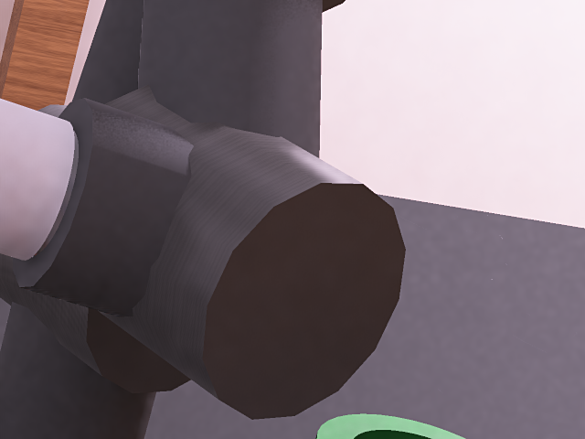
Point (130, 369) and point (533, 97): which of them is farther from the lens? Point (533, 97), by depth.
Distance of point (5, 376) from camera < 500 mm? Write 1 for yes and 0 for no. 0
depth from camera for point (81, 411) 907 mm.
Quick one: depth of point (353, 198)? 752 mm or so.
